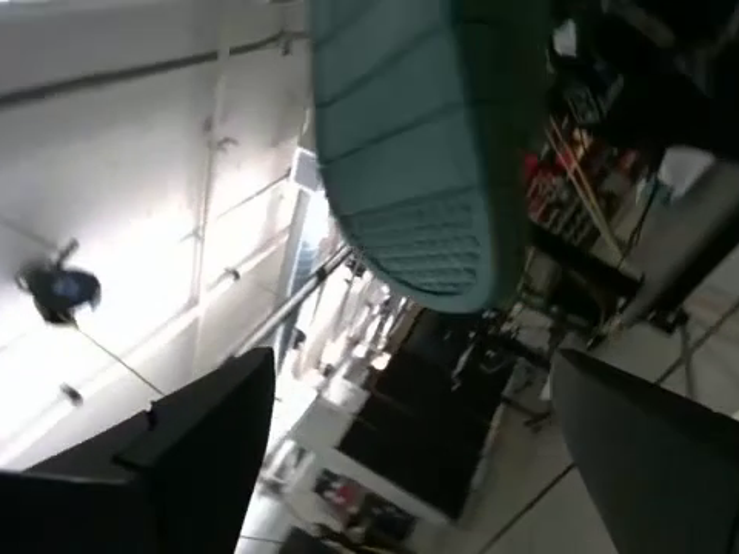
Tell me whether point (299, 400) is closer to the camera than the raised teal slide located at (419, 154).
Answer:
no
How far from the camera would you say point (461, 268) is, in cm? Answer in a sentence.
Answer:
Point (461, 268) sits 17.3 centimetres from the camera.
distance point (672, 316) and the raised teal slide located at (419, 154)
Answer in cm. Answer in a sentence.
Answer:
A string stretched from point (672, 316) to the raised teal slide located at (419, 154) would measure 96.4 centimetres.
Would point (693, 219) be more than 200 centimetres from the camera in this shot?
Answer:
no
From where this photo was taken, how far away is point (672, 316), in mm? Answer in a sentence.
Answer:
The distance between the lens and point (672, 316) is 945 millimetres.
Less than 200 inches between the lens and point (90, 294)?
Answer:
yes
